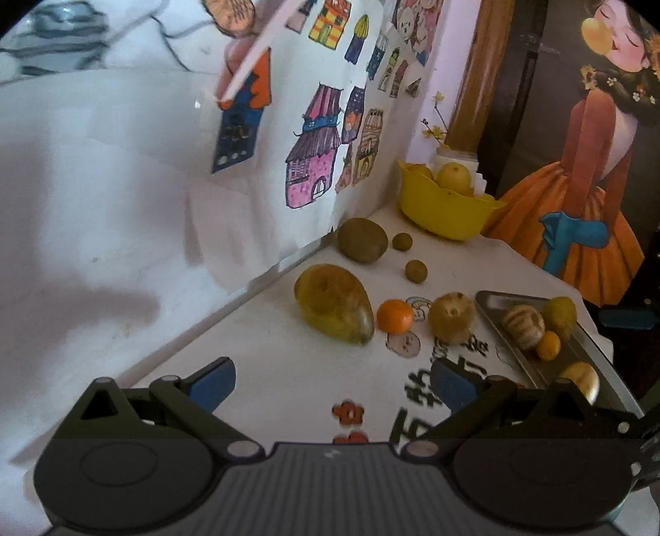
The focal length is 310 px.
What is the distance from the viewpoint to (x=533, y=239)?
767mm

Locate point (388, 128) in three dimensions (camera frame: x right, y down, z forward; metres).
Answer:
(0.084, -0.232, 0.403)

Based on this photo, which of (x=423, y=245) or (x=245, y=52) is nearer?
(x=245, y=52)

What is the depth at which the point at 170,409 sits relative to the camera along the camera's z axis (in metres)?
0.075

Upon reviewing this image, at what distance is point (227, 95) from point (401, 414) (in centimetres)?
23.1

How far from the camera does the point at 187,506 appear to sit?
37 mm

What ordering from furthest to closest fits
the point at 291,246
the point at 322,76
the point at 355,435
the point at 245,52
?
1. the point at 291,246
2. the point at 322,76
3. the point at 355,435
4. the point at 245,52

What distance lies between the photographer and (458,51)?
18.67 inches

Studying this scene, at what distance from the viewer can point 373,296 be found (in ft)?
1.047

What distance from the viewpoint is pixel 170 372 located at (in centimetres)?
17.3

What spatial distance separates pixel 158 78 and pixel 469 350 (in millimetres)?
323

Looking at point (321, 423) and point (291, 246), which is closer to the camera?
point (321, 423)

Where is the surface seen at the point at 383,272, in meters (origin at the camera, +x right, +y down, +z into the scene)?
(0.063, -0.016, 0.368)

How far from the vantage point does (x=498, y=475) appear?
0.144 ft

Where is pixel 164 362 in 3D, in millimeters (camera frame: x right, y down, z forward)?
(-112, 51, 178)

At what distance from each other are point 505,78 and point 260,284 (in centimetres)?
86.0

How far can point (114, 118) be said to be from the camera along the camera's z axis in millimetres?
91

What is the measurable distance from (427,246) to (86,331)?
18.31 inches

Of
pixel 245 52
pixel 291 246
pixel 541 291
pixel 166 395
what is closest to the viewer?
pixel 166 395

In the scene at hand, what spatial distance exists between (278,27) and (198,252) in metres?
0.150

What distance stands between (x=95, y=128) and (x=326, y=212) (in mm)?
245

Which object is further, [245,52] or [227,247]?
[227,247]

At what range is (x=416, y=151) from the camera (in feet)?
1.908
